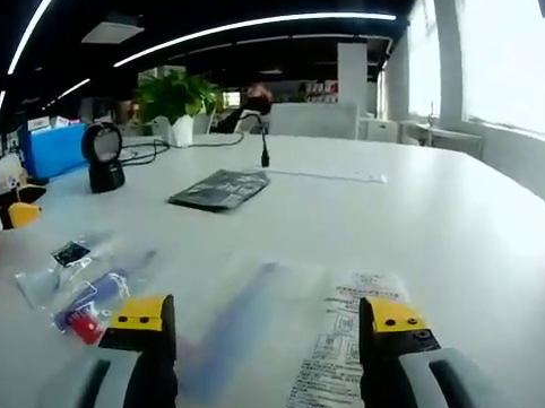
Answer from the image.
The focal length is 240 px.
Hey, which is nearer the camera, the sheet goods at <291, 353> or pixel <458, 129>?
The sheet goods at <291, 353>
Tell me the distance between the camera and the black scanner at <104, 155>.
14.9 in
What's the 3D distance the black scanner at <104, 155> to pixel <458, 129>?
90.7 in
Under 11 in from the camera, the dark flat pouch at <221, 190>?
No
